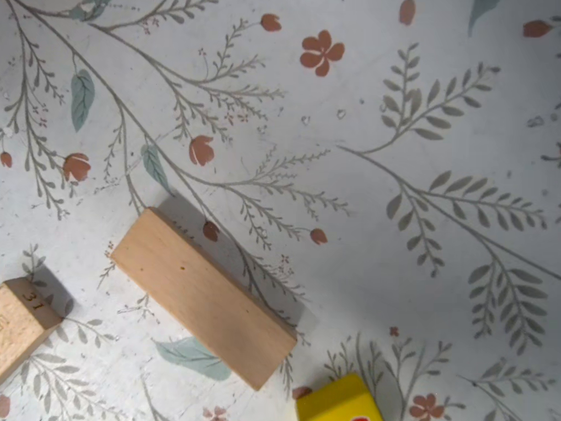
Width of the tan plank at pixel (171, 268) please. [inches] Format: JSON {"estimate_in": 1.0}
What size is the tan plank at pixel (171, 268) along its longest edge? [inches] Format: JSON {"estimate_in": 2.9}
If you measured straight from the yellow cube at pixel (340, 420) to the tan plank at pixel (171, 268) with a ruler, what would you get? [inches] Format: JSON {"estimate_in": 3.2}
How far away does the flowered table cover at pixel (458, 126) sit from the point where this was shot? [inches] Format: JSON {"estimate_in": 5.8}
